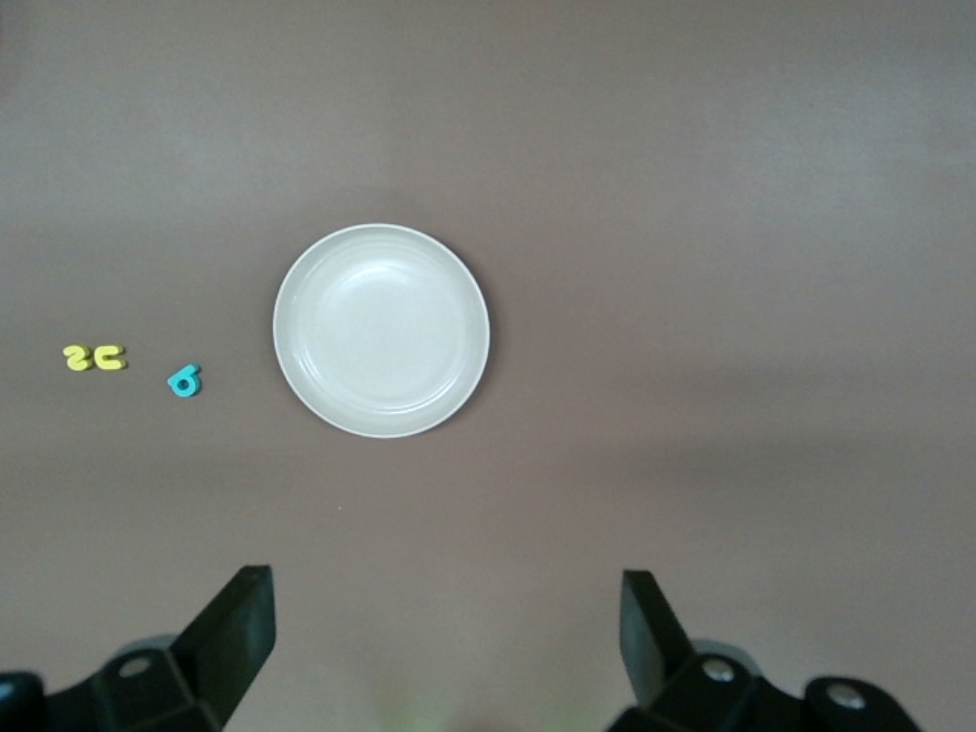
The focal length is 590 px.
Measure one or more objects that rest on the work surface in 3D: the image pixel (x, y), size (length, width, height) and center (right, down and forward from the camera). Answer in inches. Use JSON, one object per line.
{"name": "white plate", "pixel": [380, 330], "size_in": [7.6, 7.6, 0.8], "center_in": [-3.9, -1.2, 21.8]}

